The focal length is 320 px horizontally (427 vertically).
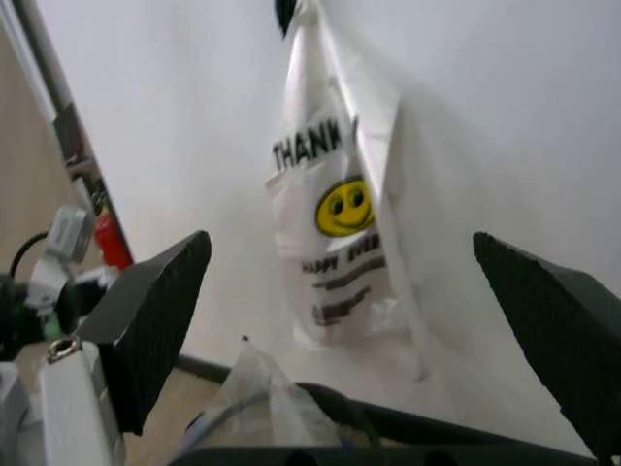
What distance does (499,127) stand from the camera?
344mm

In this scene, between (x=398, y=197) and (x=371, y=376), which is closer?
(x=398, y=197)

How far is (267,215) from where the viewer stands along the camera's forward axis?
58.2 cm

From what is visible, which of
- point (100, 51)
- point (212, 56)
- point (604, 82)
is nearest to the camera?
point (604, 82)

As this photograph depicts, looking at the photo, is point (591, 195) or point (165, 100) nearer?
point (591, 195)

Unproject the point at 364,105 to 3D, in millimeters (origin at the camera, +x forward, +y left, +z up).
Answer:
(349, -64, 107)

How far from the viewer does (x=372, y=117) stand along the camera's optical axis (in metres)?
0.343

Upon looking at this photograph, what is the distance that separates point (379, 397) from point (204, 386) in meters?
0.557

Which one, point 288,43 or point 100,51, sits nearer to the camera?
point 288,43

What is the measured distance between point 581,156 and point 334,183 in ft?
0.910

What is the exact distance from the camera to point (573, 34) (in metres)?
0.291

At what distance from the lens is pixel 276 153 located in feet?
1.599

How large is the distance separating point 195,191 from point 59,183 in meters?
1.583

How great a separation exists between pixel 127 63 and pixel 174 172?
199 mm

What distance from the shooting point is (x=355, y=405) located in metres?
0.602

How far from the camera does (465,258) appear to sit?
1.337 ft

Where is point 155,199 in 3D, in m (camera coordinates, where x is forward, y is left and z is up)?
(0.792, 0.379, 0.065)

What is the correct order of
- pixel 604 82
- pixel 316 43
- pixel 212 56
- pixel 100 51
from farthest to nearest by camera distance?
pixel 100 51 > pixel 212 56 > pixel 316 43 > pixel 604 82

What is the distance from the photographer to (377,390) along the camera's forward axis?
0.561 m

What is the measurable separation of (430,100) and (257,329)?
50.8 centimetres

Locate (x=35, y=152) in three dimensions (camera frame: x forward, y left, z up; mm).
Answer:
(1648, 1429, 319)

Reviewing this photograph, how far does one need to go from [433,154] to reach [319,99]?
0.525 ft

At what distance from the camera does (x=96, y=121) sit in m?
0.839
